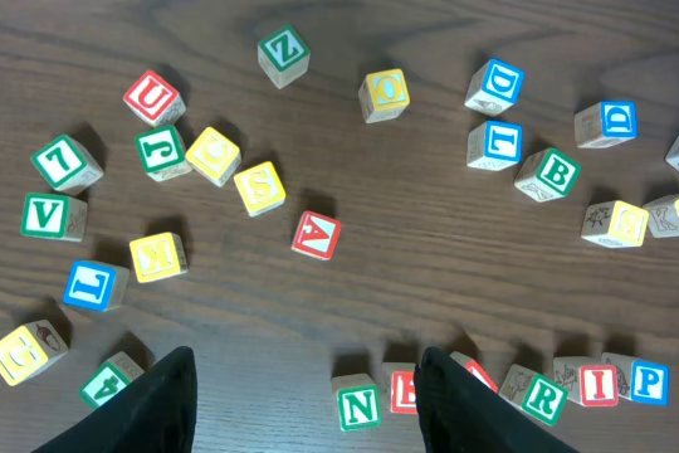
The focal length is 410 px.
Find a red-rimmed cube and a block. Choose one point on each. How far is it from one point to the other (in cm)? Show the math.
Red-rimmed cube: at (154, 100), depth ~ 29.8 cm
Block: at (28, 351), depth ~ 27.3 cm
Gap across the image ~ 19.3 cm
Depth gap = 29.8 - 27.3 = 2.5 cm
Straight-line distance = sqrt(gap across the image**2 + depth gap**2) = sqrt(19.3**2 + 2.5**2) = 19.5 cm
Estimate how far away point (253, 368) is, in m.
0.315
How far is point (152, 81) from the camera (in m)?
0.299
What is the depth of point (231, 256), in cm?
32.1
